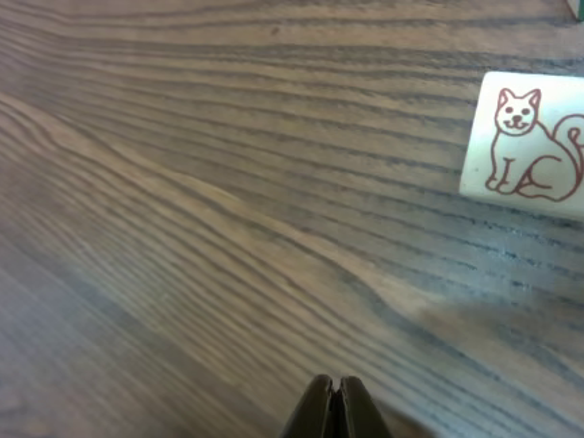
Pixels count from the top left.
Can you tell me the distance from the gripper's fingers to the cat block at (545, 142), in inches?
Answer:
Around 2.9 in to the cat block at (545, 142).
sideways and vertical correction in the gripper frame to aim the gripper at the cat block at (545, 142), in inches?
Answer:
It's 1.8 in to the right and 2.0 in up.
